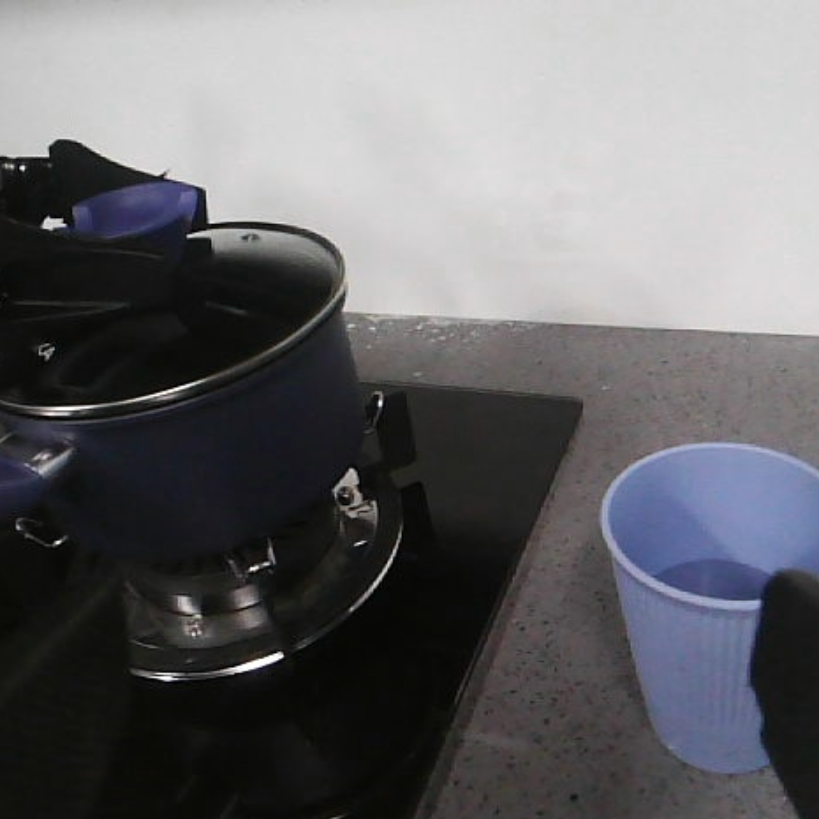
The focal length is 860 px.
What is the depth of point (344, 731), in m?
0.359
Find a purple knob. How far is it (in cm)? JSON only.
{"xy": [136, 212], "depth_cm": 35.3}
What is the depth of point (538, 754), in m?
0.344
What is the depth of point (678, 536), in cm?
33.1
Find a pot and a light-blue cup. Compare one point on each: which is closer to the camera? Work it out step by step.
Pot: at (198, 457), depth ~ 31.8 cm
Light-blue cup: at (710, 615), depth ~ 26.1 cm
Depths: 26.1 < 31.8
Closer: light-blue cup
